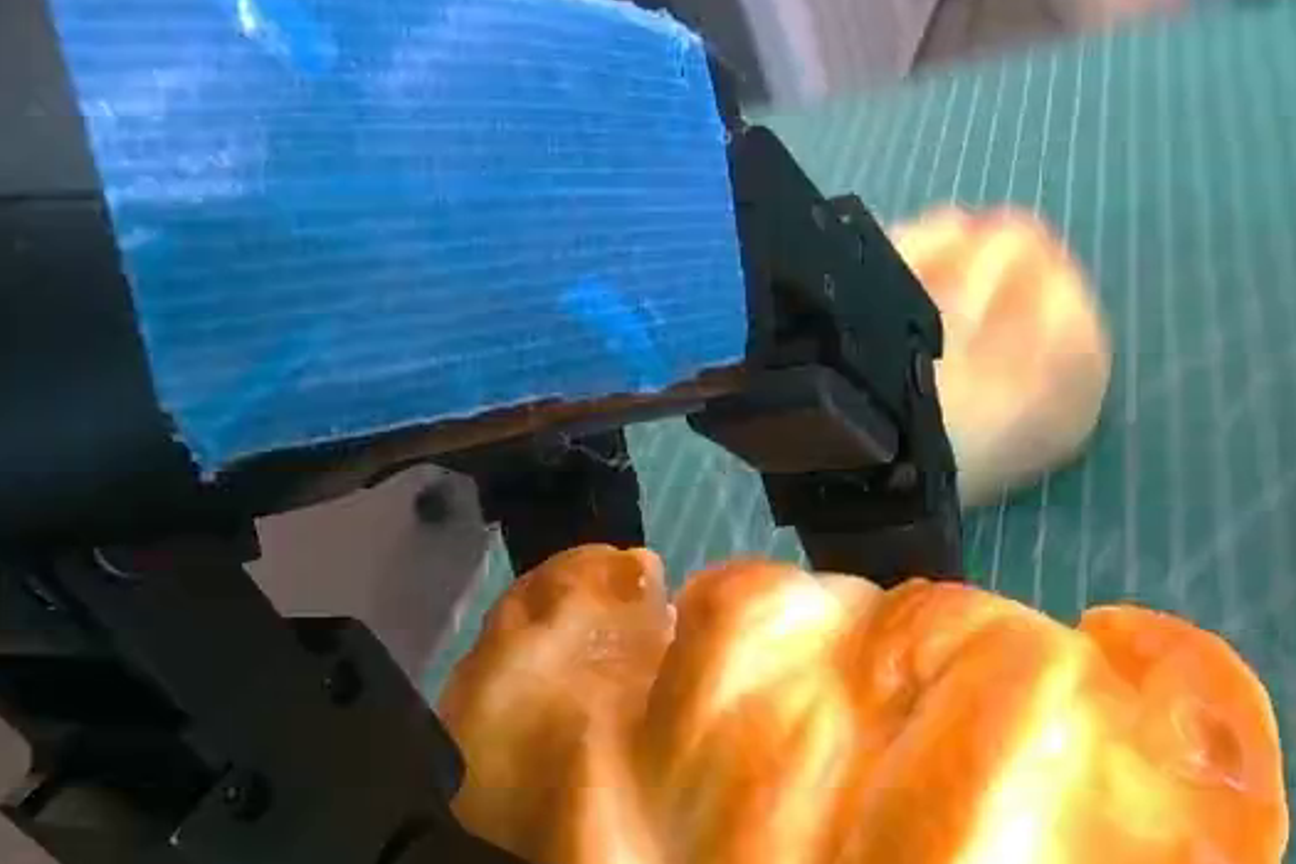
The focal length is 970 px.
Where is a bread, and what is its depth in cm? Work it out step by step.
Location: (1025, 366)
Edges: (980, 214), (1047, 470)
Apparent size = √((1047 - 980)² + (470 - 214)²) = 265 px
Real size ≈ 6.4 cm
Depth = focal length × real size / apparent size = 970 × 6.4 / 265 = 23.4 cm
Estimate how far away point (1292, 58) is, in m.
0.325
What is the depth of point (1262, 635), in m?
0.189
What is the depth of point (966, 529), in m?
0.232
